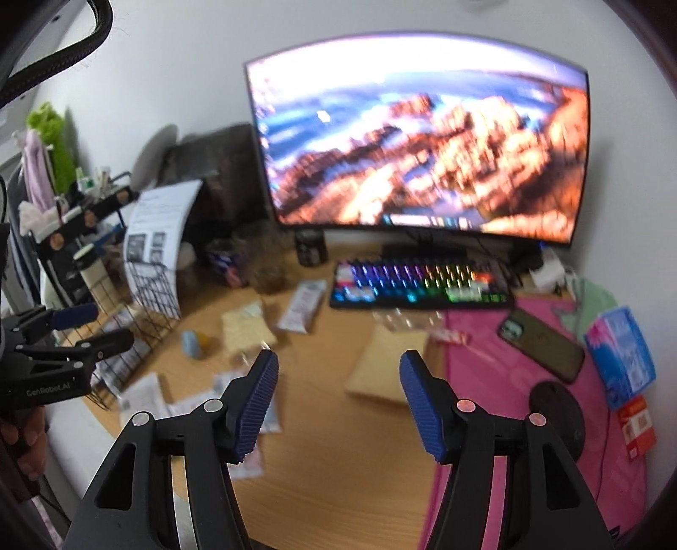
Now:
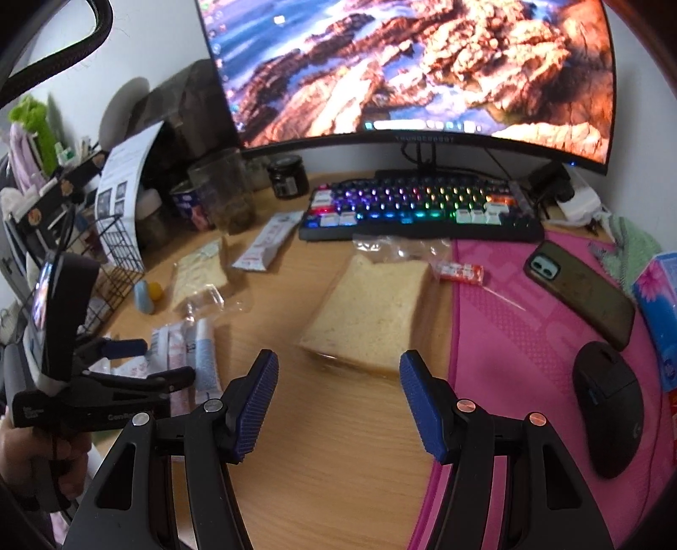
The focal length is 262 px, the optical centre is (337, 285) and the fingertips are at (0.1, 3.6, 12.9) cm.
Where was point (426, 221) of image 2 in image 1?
[426, 298]
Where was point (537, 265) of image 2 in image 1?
[506, 329]
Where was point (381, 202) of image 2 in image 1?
[392, 280]
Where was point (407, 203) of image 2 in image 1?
[412, 281]
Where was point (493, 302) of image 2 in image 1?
[473, 358]
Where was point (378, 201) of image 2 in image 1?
[390, 278]
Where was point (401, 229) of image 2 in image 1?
[408, 304]
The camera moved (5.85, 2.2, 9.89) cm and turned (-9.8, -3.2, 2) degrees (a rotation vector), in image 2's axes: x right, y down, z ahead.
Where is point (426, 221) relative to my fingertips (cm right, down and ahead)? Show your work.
Same point in image 1: (426, 298)
Lens distortion: too large to triangulate
Depth ≈ 28.5 cm
Right of the camera ≈ 10.4 cm
Down from the camera ≈ -7.4 cm
Offset = (right, down, depth) - fingertips = (10.4, -7.4, 28.5) - (0.1, 3.6, 12.9) = (10.3, -11.0, 15.6) cm
Is that point where the fingertips would close? no
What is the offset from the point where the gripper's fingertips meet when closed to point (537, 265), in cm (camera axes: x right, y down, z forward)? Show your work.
Same point in image 1: (506, 329)
Lens distortion: too large to triangulate
Depth ≈ 21.9 cm
Right of the camera ≈ 21.4 cm
Down from the camera ≈ -2.1 cm
Offset = (right, down, depth) - fingertips = (21.4, -2.1, 21.9) - (0.1, 3.6, 12.9) = (21.3, -5.7, 9.0) cm
Is that point where the fingertips would close? no
